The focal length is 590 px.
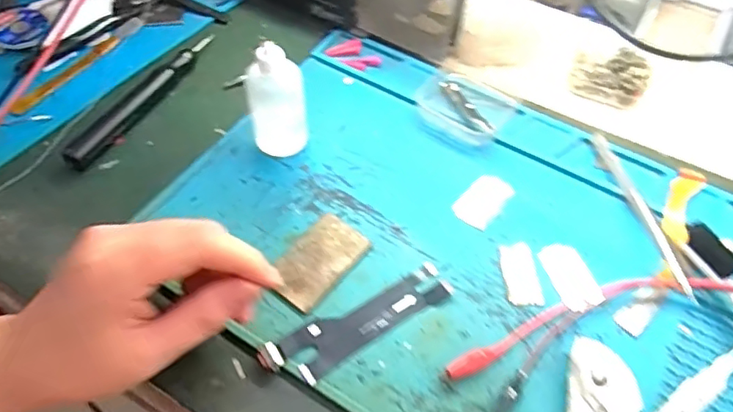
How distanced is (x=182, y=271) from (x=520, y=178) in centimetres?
22.4

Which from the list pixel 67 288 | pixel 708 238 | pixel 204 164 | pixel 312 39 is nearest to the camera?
pixel 67 288

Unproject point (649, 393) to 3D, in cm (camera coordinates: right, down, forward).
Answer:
(14.9, 9.8, 31.0)

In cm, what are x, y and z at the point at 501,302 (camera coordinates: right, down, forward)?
(7.8, 5.5, 34.0)

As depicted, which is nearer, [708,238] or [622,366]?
[622,366]

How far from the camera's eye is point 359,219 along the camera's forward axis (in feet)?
1.222

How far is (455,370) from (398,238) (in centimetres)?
8.9

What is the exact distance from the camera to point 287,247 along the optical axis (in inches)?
14.19

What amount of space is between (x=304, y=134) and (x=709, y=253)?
0.870ft

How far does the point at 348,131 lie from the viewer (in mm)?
414

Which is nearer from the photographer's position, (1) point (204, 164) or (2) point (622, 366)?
(2) point (622, 366)

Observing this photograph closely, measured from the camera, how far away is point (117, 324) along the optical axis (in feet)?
0.882

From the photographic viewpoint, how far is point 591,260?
0.353 meters

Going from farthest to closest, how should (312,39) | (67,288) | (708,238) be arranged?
(312,39) > (708,238) > (67,288)

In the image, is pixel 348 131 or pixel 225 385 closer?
pixel 225 385

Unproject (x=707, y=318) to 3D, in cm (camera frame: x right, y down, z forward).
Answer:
(19.4, 6.3, 33.2)

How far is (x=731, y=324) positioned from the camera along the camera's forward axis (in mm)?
329

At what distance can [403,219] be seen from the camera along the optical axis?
372mm

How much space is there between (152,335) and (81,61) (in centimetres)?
27.2

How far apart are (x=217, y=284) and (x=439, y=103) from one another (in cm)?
21.6

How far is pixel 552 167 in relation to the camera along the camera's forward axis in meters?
0.392

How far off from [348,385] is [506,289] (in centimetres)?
10.6

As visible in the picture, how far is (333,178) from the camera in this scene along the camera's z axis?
1.290ft
